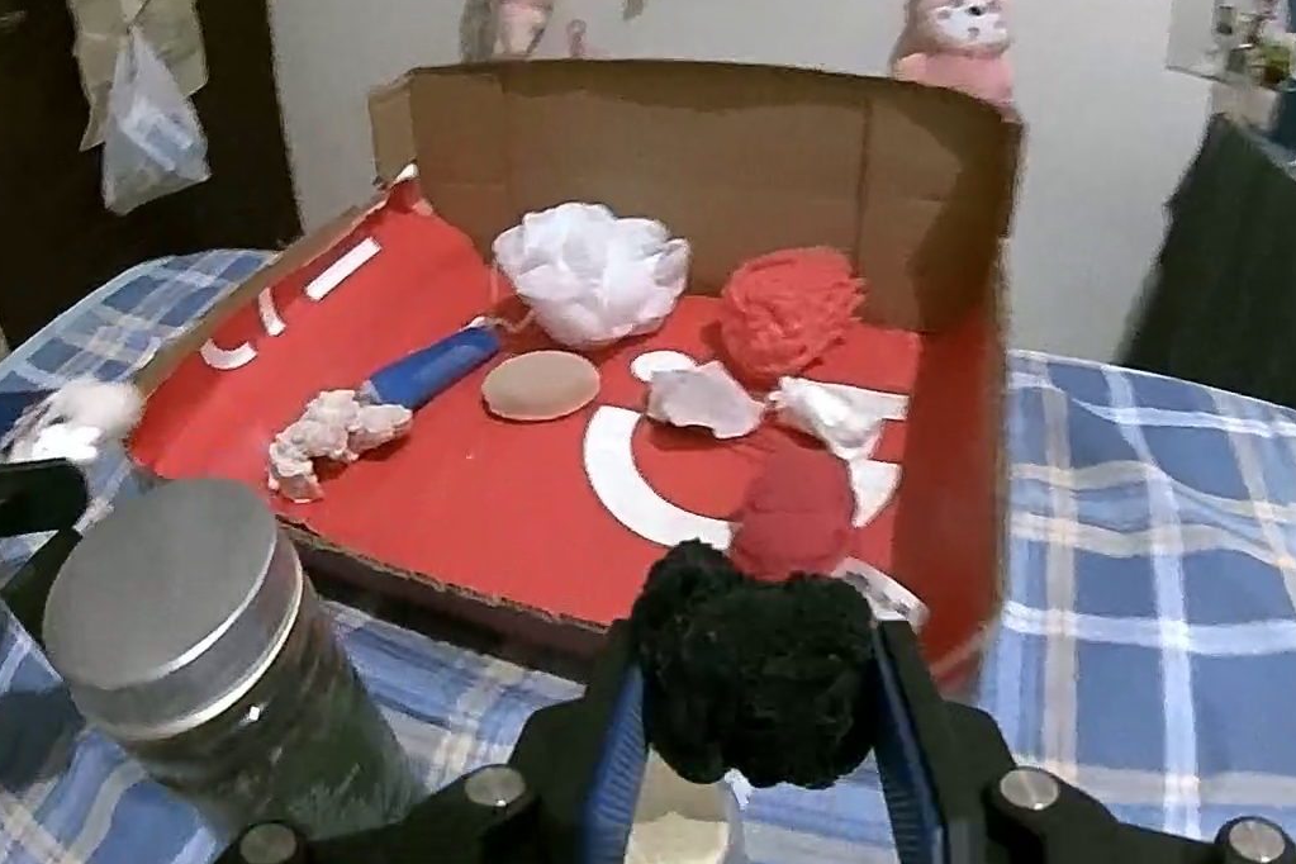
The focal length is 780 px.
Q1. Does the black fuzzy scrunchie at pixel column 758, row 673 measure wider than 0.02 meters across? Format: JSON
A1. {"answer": true}

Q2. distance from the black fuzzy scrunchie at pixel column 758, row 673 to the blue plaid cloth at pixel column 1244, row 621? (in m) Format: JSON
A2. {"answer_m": 0.254}

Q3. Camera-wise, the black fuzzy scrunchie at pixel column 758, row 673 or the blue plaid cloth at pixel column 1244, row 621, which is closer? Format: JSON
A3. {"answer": "black fuzzy scrunchie"}

